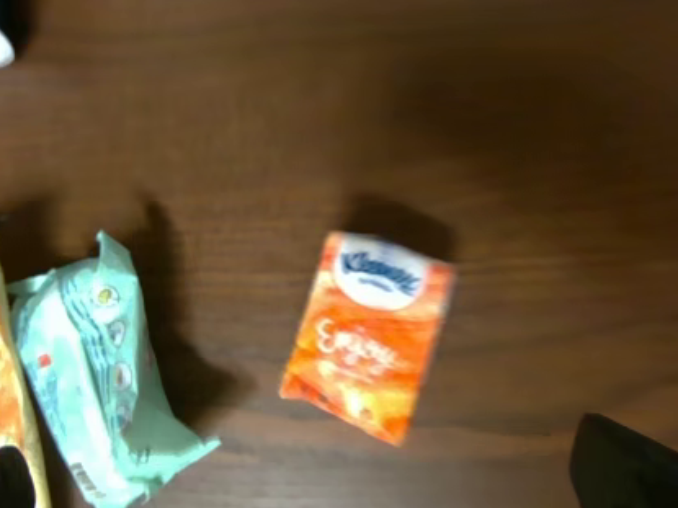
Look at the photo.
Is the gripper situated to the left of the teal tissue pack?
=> No
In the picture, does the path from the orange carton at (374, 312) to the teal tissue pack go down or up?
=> Down
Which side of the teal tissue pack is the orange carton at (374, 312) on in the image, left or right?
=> Right
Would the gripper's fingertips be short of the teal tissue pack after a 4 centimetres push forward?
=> Yes
